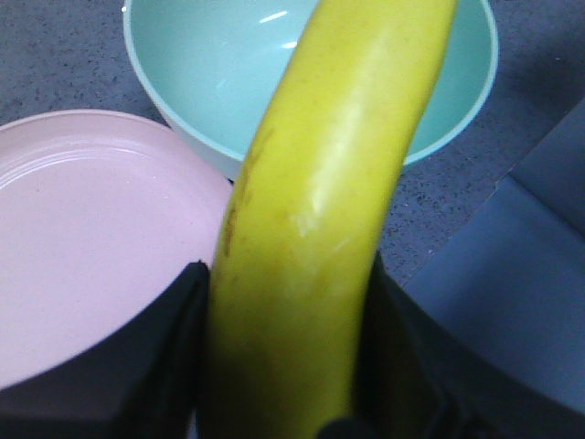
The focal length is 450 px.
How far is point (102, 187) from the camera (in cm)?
28.3
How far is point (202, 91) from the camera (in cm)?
29.5
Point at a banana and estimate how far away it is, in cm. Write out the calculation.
Pixel: (315, 183)
Opposite edges: (233, 194), (380, 232)
Apparent size = √((380 - 233)² + (232 - 194)²) = 152 px
Physical size ≈ 3.6 cm
Depth = focal length · physical size / apparent size = 450 · 3.6 / 152 = 10.7 cm
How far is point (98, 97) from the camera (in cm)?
31.7
